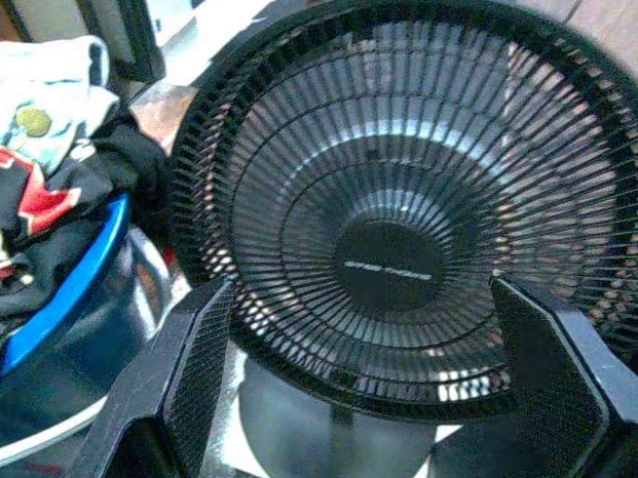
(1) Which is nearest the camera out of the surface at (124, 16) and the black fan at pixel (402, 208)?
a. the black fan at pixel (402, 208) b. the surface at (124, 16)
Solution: a. the black fan at pixel (402, 208)
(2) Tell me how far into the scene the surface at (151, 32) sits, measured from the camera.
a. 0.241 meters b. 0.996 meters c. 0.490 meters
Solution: b. 0.996 meters
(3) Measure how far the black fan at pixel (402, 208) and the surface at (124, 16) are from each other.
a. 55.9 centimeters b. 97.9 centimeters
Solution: b. 97.9 centimeters
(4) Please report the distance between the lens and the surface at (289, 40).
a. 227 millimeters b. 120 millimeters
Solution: a. 227 millimeters
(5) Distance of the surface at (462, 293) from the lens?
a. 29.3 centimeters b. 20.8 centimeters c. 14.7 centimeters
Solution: a. 29.3 centimeters
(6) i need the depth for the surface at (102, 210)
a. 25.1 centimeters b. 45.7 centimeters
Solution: a. 25.1 centimeters
